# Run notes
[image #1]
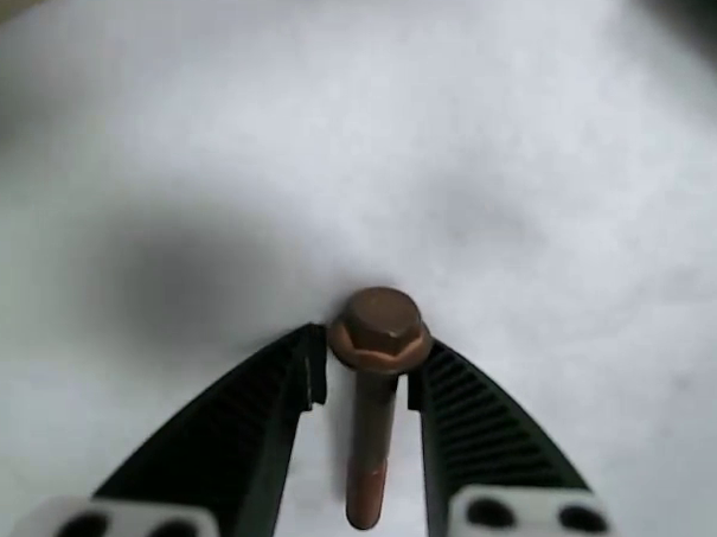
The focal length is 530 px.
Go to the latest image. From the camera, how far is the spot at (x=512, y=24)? Close to 9.8 cm.
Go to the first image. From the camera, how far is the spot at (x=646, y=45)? Estimated at 10.0 cm.
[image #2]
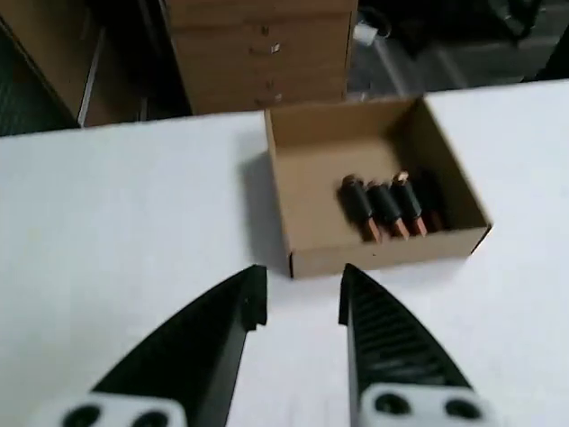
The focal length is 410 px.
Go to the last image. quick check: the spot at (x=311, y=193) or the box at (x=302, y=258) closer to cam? The box at (x=302, y=258) is closer.
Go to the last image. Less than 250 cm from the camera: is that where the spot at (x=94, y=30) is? yes
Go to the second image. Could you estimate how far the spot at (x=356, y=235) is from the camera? Estimated at 34.4 cm.
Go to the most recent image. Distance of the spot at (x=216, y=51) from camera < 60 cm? no
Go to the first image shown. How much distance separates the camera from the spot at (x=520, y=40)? Around 9.9 cm.
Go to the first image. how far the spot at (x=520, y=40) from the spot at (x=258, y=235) Around 6.5 cm.
